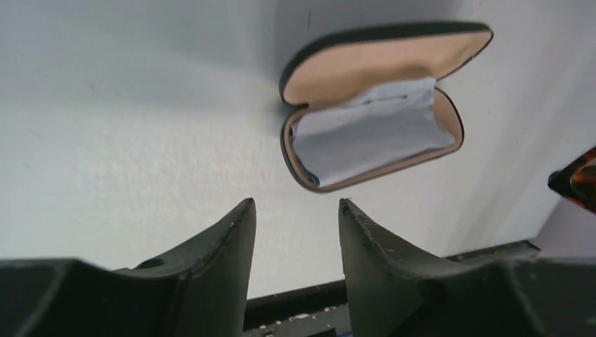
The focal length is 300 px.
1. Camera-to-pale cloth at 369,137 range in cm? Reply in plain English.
I'd say 22.7 centimetres.
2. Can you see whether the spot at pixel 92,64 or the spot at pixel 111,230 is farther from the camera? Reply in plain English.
I think the spot at pixel 111,230.
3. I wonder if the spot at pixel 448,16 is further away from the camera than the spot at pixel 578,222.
Nope
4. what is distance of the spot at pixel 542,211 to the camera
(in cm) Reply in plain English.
Maybe 56.2 centimetres.
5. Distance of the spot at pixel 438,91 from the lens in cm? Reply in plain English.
Depth: 25.6 centimetres.
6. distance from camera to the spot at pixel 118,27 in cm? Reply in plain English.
It's 14.5 centimetres away.
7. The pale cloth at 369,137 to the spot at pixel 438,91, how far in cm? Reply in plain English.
Close to 8.4 centimetres.
